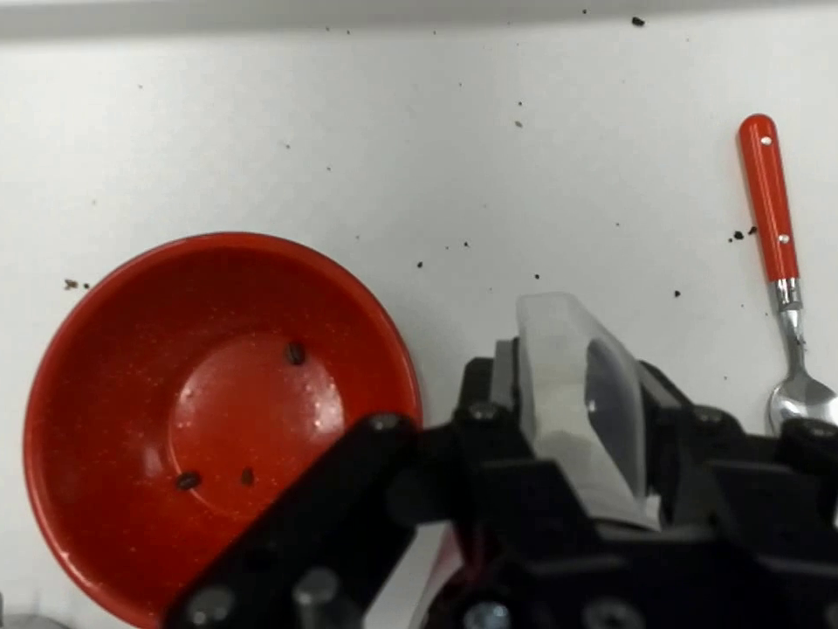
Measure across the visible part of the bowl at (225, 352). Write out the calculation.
True size: about 16.5 cm
Edges: (38, 524), (353, 277)
Size in pixels = sqrt((353 - 38)^2 + (524 - 277)^2) = 400 px
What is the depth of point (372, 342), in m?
0.29
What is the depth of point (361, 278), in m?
0.33
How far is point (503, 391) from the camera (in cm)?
14.2
